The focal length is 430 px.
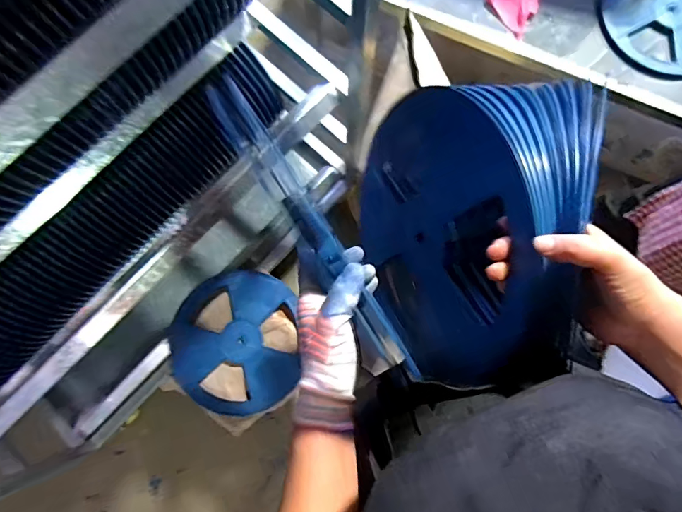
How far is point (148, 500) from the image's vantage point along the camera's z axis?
1210 millimetres

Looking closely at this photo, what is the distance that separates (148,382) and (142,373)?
29 mm

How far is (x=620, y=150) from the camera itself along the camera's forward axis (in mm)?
1377

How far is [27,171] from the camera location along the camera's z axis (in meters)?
0.621

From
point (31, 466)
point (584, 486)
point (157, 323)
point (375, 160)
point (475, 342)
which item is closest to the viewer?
point (584, 486)

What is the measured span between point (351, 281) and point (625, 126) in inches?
54.71

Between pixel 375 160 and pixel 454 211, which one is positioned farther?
pixel 375 160

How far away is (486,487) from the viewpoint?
0.239 meters

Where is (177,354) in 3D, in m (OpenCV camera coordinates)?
(-0.372, 0.225, 0.983)

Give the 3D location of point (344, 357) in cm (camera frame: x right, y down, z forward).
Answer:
(0.3, 9.0, 38.0)

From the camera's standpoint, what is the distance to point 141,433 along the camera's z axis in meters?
1.225

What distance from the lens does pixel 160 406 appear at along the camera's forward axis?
123.8cm

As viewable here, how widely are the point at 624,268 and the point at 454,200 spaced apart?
0.625 ft

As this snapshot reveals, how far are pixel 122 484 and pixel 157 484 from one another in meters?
0.093

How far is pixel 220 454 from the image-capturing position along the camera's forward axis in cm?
125.3

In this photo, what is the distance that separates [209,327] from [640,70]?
1124 mm

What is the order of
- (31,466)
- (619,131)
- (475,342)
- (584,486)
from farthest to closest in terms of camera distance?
(619,131), (31,466), (475,342), (584,486)

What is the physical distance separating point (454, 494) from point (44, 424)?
1.053m

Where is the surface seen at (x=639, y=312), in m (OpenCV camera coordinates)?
(0.225, 0.042, 0.321)

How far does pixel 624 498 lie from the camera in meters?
0.213

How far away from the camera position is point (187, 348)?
0.989 m

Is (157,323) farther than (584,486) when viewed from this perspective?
Yes

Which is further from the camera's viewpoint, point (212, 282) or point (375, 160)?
point (212, 282)
